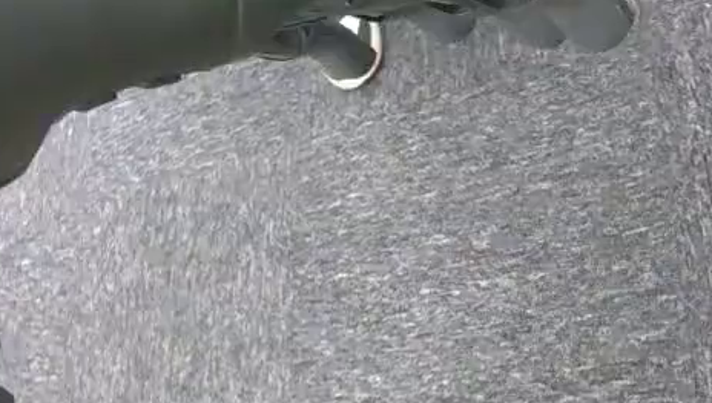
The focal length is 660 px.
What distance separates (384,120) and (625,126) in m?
0.29

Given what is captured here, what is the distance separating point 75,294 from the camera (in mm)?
1005

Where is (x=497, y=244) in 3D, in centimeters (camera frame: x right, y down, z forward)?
(14.4, 4.3, 65.1)

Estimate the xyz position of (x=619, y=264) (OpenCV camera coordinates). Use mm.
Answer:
(241, 57, 571)

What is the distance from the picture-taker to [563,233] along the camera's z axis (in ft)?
2.01

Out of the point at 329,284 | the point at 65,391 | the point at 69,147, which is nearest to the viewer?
the point at 329,284

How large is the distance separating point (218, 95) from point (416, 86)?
0.32 metres

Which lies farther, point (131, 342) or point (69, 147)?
point (69, 147)

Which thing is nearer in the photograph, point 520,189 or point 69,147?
point 520,189

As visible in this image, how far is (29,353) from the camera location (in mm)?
1022

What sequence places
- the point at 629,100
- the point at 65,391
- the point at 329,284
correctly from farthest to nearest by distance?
1. the point at 65,391
2. the point at 329,284
3. the point at 629,100

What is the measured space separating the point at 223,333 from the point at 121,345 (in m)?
0.18

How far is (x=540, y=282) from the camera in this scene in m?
0.61

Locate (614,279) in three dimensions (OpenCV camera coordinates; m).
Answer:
(0.236, 0.070, 0.568)

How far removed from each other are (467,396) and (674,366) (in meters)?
0.20

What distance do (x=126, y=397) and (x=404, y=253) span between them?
0.42 m

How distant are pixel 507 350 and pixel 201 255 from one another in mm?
445

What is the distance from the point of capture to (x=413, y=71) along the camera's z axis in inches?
31.18

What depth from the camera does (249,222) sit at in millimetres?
861

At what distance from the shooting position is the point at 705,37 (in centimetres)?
60.4

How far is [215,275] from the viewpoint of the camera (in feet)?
2.82

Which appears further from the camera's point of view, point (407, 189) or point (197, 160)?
point (197, 160)

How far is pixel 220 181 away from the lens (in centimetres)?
91.7
